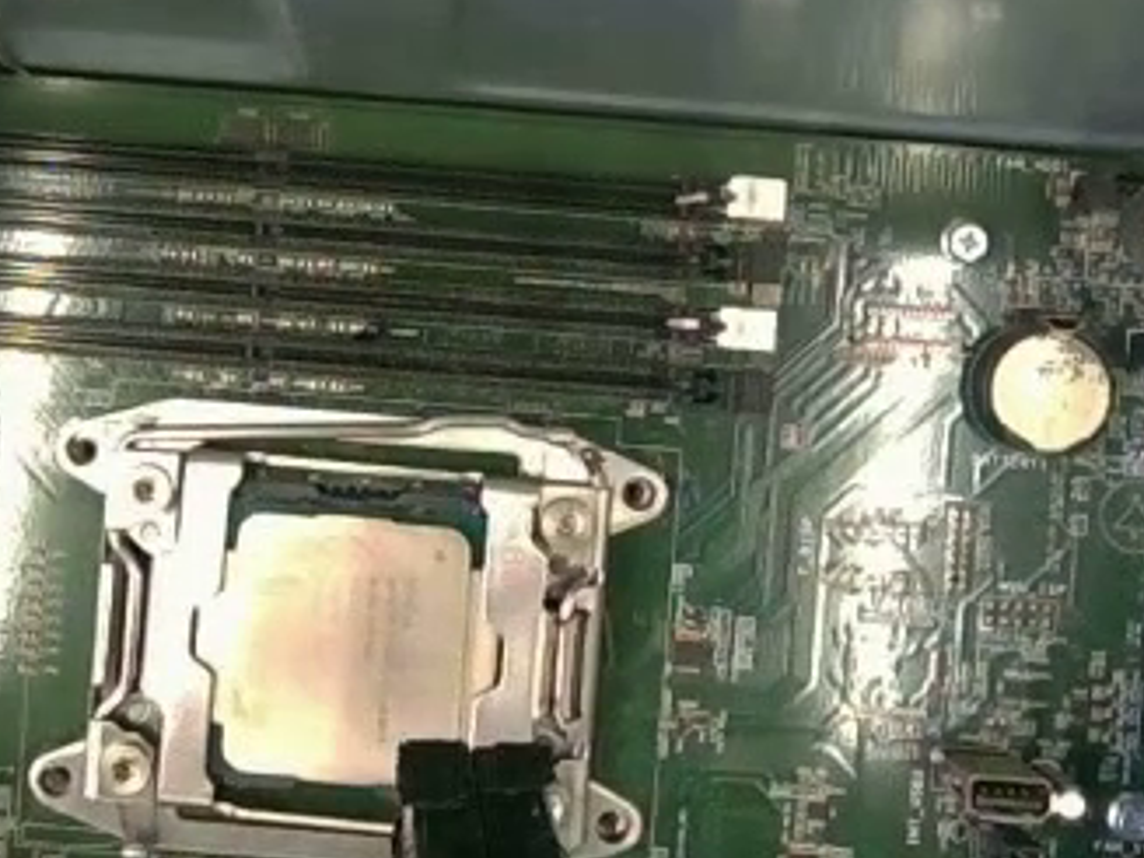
the round coin battery physical width: 0.024 meters
distance from camera to the cpu cover: 0.227 meters
